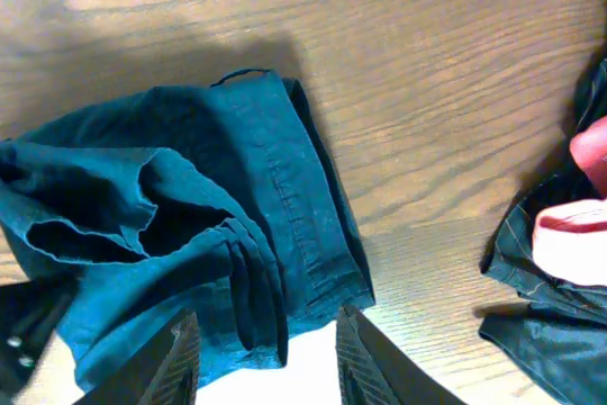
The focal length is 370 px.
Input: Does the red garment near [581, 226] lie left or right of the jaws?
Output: right
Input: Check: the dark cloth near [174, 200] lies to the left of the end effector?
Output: Yes.
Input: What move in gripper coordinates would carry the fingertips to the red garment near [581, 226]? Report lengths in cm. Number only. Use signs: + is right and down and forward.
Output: [22.8, 5.5, 16.0]
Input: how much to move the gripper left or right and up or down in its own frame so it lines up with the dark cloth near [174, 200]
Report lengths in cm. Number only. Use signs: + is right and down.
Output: [-7.1, 4.6]
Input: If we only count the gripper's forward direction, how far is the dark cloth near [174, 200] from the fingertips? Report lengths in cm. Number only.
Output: 18.4
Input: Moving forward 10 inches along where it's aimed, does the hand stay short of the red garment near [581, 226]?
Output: No.
